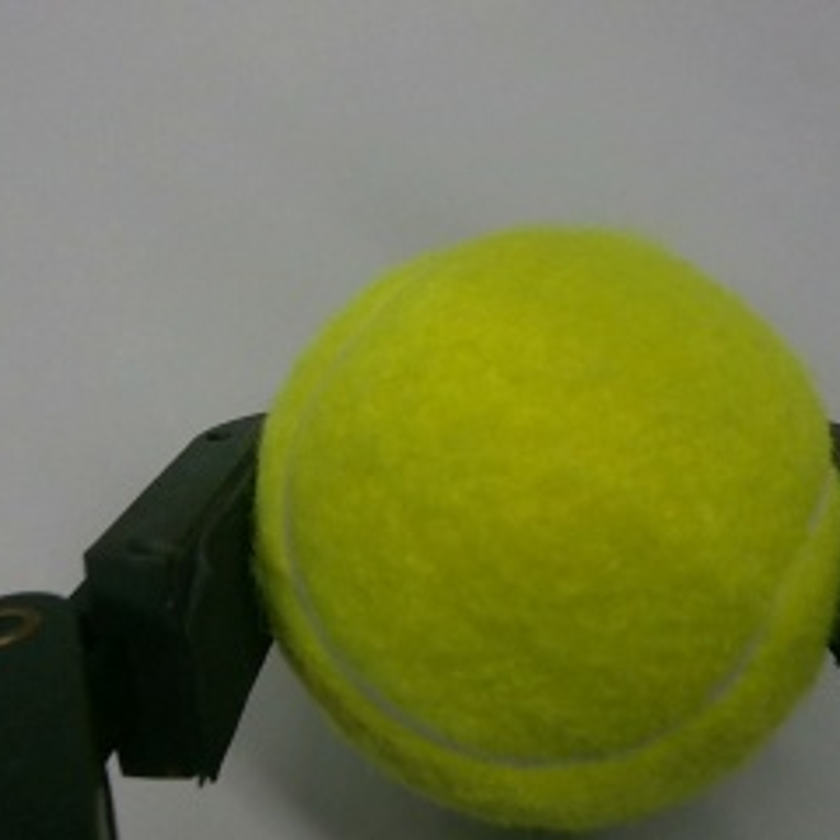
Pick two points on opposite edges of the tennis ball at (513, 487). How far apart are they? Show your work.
Real span ≈ 6.0 cm
Opposite edges: (340, 314), (763, 737)
Span in the image = √((763 − 340)² + (737 − 314)²) = 598 px
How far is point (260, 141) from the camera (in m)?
0.155
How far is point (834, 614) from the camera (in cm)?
7.8
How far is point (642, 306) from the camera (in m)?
0.073
